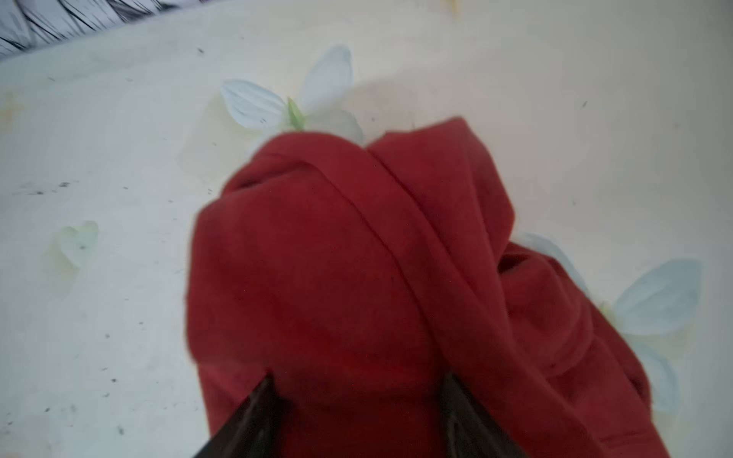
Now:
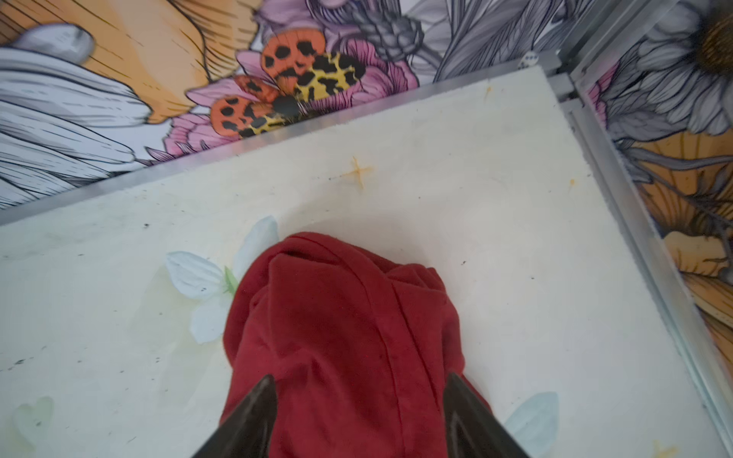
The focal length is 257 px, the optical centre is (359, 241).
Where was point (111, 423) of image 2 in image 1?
[157, 252]
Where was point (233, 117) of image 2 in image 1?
out of view
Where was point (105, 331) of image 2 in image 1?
[154, 158]
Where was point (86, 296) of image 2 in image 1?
[134, 122]
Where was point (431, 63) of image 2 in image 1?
out of view
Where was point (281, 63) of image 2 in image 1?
out of view
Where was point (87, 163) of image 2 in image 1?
out of view
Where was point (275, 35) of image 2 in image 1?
out of view
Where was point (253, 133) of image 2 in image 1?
out of view
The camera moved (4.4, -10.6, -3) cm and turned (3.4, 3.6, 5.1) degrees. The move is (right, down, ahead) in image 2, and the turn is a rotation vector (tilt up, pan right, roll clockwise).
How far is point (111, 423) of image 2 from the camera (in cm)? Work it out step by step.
In image 1: (157, 252)
Lens distortion: small, but non-square pixels can throw off triangulation
Depth by eye ≈ 20.8 cm
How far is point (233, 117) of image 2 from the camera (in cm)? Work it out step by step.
In image 1: out of view, so can't triangulate
Depth by eye ≈ 24.6 cm
